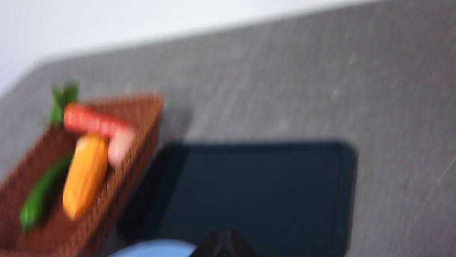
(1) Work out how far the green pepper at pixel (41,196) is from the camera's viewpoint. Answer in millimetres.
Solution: approximately 480 mm
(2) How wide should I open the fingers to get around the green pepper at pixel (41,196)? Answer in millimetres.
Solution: approximately 29 mm
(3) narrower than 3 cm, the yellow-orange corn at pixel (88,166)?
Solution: nope
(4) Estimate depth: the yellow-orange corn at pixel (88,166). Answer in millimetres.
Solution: approximately 468 mm
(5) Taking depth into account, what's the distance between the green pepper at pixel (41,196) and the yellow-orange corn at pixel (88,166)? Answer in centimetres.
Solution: approximately 8.0 cm
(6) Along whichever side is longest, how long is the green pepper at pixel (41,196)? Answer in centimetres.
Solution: approximately 12.3 cm
